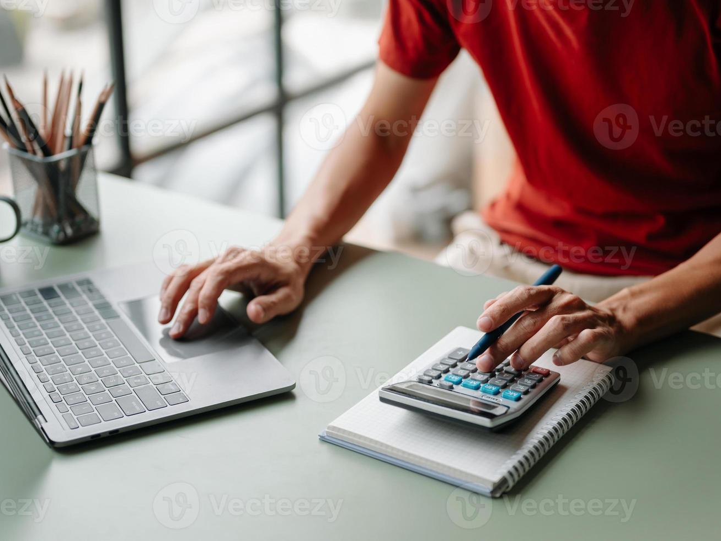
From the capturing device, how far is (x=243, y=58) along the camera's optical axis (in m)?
2.86

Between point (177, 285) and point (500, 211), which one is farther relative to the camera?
point (500, 211)

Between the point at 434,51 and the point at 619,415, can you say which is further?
the point at 434,51

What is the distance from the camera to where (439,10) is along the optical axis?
1294 millimetres

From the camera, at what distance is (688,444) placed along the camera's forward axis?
771 millimetres

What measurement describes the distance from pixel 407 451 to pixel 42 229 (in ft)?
2.43

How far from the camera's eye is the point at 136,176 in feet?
7.86

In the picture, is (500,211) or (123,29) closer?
(500,211)

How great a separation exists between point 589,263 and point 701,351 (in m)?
0.40

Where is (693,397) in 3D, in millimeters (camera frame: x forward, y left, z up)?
(850, -348, -133)

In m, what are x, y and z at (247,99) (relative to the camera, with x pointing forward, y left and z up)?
(2.88, 0.40, 0.61)

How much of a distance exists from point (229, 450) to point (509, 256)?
32.1 inches

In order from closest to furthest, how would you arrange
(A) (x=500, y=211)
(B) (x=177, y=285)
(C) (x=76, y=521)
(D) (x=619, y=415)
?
(C) (x=76, y=521)
(D) (x=619, y=415)
(B) (x=177, y=285)
(A) (x=500, y=211)

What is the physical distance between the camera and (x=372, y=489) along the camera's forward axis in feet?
2.30

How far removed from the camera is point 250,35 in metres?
2.85

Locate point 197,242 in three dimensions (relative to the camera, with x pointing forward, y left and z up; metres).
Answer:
(1.21, 0.24, 0.04)

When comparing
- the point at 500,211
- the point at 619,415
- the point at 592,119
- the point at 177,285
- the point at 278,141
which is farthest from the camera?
the point at 278,141

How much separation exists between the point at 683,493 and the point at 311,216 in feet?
2.16

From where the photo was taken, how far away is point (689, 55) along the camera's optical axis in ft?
3.64

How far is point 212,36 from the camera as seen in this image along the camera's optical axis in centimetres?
274

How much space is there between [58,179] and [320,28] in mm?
2198

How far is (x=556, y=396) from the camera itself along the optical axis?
2.68 feet

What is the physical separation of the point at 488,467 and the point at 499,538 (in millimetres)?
71
